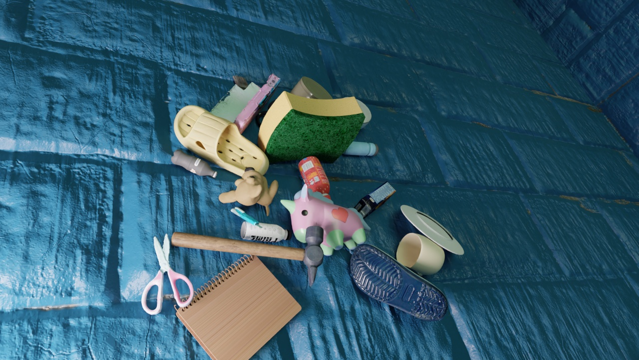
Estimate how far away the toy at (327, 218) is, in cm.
112.1
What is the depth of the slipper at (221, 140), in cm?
112.2
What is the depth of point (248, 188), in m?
1.032
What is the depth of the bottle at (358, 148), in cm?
138.9
